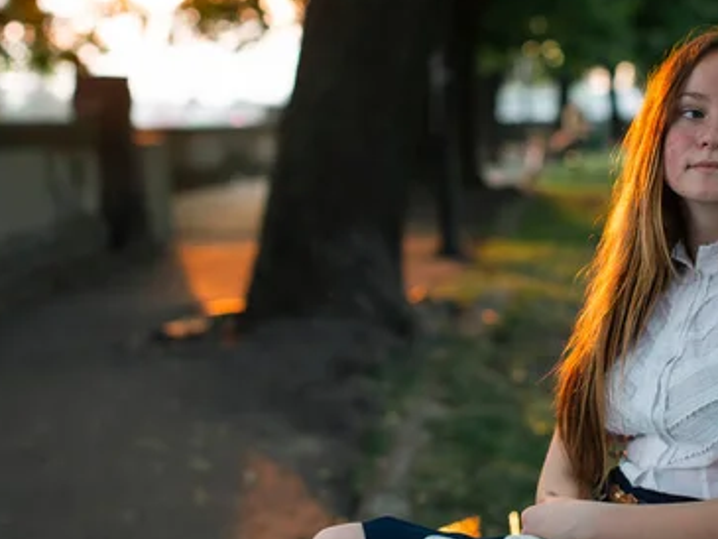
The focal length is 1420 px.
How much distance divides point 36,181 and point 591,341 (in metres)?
10.9

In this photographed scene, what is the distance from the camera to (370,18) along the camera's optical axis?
29.5 ft

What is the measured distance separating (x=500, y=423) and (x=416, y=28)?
3230 mm

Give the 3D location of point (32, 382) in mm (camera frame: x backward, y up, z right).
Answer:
(-8275, -650, -1874)

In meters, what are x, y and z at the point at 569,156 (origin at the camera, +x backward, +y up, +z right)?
(-41.43, 3.31, 6.16)

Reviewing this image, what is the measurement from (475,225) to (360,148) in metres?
10.1

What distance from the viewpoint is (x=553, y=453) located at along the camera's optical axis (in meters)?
2.86

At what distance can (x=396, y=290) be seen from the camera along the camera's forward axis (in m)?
9.24

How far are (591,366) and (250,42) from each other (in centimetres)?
2465

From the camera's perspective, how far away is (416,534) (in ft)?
7.91

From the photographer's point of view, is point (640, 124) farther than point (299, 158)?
No

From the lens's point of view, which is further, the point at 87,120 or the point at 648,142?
the point at 87,120

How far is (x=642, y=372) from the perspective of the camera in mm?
2575

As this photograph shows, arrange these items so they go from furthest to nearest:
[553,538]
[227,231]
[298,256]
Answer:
[227,231] > [298,256] > [553,538]

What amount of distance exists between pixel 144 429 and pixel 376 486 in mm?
1623

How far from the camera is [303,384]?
25.6ft

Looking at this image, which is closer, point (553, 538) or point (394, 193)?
point (553, 538)

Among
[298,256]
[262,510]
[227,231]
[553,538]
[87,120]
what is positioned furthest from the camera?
[227,231]

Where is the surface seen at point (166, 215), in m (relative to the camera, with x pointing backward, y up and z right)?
(-17.26, 0.65, -2.32)

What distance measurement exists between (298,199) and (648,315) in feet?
21.4

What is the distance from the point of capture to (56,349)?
372 inches

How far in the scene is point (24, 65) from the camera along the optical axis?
23556 millimetres

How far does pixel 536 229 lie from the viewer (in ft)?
60.8
